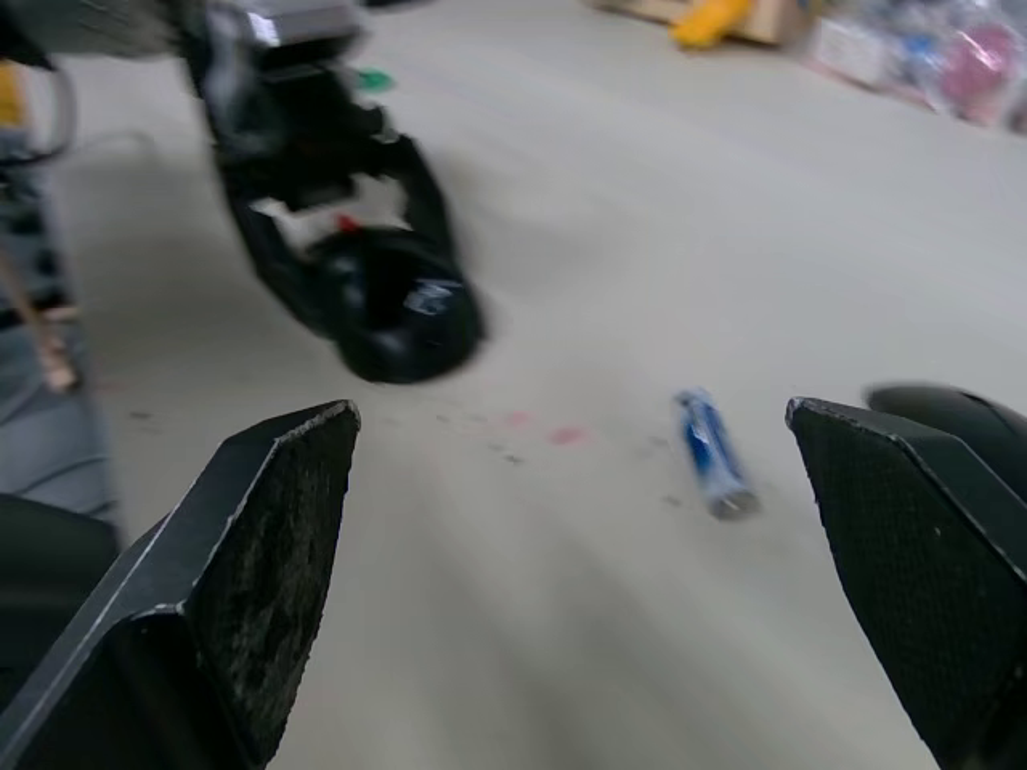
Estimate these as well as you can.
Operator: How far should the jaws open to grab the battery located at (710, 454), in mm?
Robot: 14 mm
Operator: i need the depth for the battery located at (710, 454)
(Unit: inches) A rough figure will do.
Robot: 8 in
